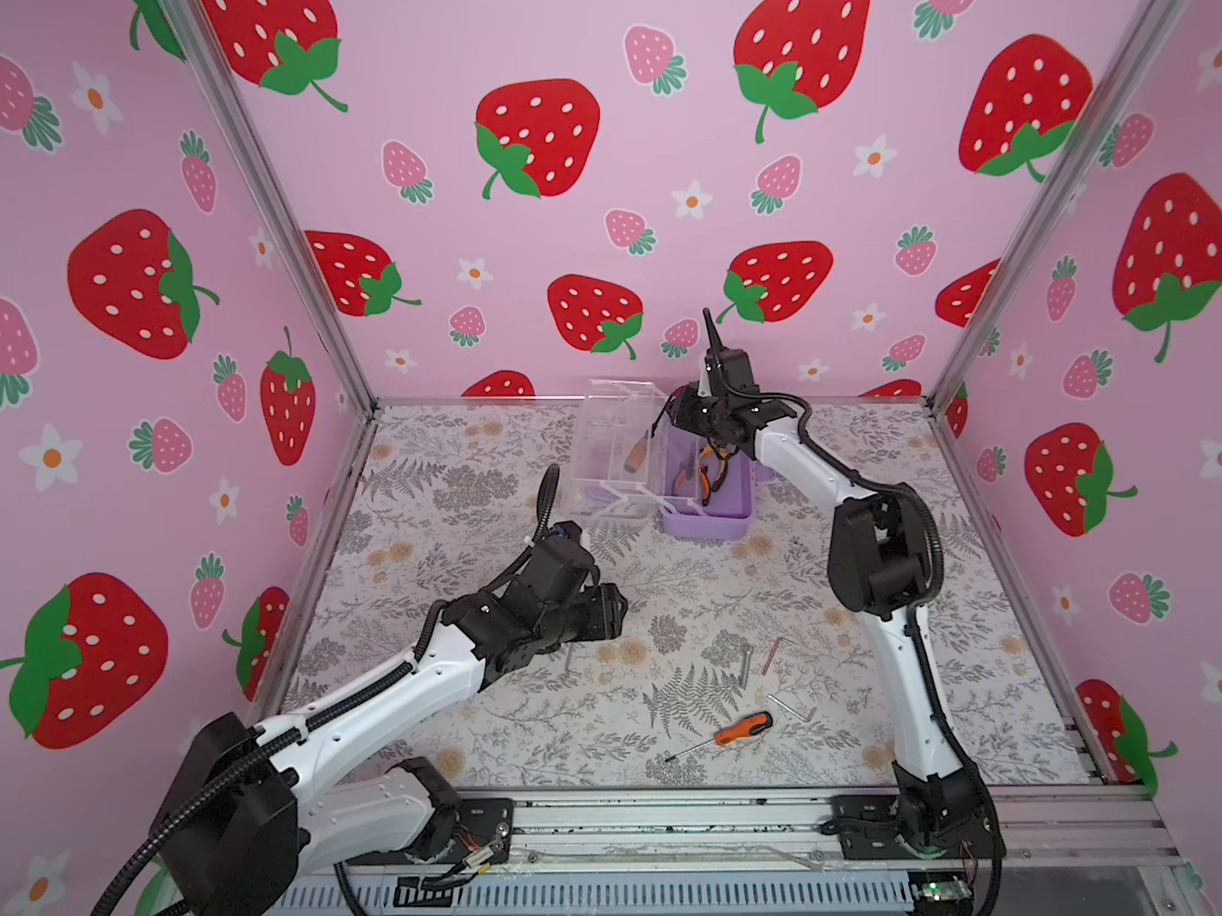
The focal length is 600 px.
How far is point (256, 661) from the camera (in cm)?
90.9
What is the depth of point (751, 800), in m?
0.79
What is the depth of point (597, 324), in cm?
114.5
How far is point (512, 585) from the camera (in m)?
0.63
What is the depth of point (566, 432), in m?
1.18
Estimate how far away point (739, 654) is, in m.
0.91
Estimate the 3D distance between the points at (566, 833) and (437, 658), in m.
0.39
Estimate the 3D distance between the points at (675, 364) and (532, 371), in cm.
29.2
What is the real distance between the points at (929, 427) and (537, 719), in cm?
92.9
